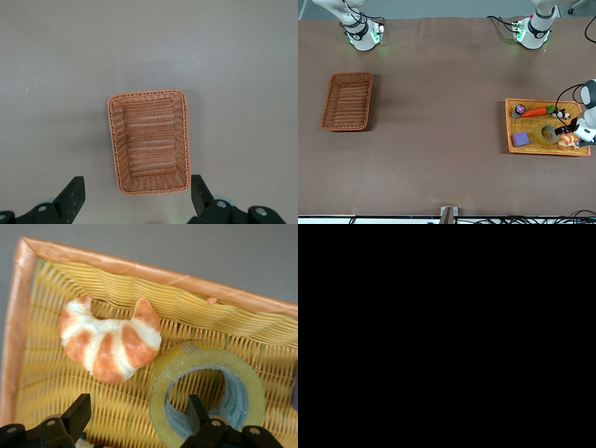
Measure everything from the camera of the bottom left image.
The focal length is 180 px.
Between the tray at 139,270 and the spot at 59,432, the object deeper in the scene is the tray at 139,270.
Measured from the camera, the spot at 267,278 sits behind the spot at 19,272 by 56mm.
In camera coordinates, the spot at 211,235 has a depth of 192mm.
